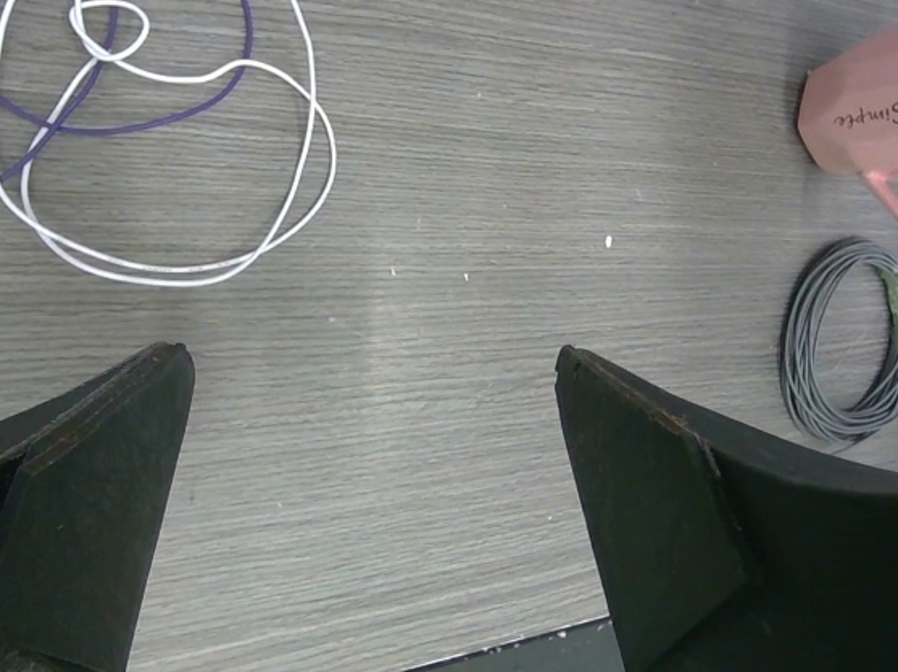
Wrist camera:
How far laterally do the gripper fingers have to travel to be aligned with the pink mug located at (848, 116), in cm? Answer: right 23.9
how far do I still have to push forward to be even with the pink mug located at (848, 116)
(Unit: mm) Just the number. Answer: 186
